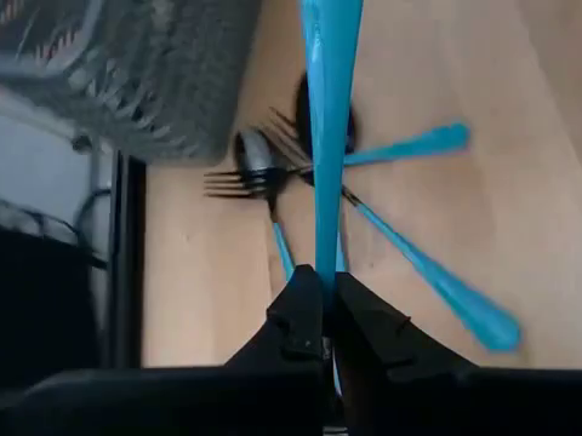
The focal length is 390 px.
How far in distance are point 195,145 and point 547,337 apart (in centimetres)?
24.2

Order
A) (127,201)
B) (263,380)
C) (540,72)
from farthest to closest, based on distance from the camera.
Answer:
(127,201) → (540,72) → (263,380)

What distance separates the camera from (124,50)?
219 millimetres

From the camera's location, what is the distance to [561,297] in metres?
0.185

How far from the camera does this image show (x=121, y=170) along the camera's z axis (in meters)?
0.333

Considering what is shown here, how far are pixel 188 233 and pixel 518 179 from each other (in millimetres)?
224

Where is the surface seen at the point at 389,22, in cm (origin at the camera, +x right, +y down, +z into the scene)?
(6.9, -13.6, 27.2)

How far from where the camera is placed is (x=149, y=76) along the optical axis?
9.32 inches

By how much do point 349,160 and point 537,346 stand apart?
14.5 cm

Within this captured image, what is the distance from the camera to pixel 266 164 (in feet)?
0.888

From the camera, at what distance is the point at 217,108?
0.964 ft

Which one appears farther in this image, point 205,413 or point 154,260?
point 154,260

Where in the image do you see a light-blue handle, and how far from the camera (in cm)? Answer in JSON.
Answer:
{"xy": [327, 133], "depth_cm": 8.2}

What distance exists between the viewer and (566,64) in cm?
21.3

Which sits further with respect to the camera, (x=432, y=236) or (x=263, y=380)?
(x=432, y=236)

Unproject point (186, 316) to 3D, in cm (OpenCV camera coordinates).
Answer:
(-7.5, 7.1, 28.2)

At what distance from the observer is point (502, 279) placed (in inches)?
7.85

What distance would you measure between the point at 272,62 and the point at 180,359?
0.233m
